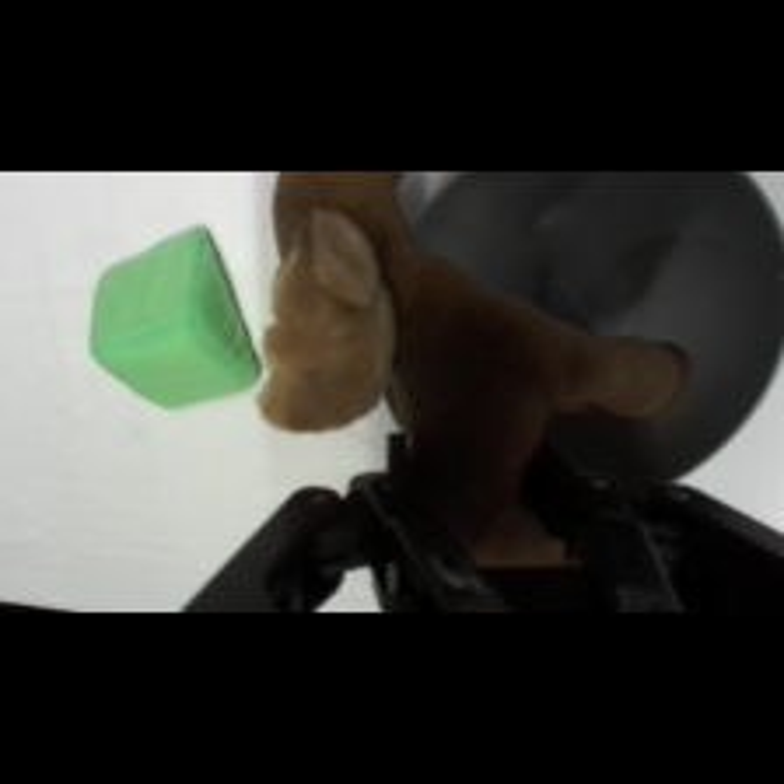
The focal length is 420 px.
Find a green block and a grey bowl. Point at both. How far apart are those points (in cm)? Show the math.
Green block: pixel (169, 320), depth ≈ 22.9 cm
Grey bowl: pixel (701, 299), depth ≈ 20.4 cm
Gap in the image plane ≈ 26.9 cm
Depth gap = 22.9 − 20.4 = 2.5 cm
Distance = √(gap in the image plane² + depth gap²) = √(26.9² + 2.5²) = 27.0 cm
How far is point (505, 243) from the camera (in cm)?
22.5
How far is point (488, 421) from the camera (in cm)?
12.8
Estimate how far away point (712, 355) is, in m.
0.200
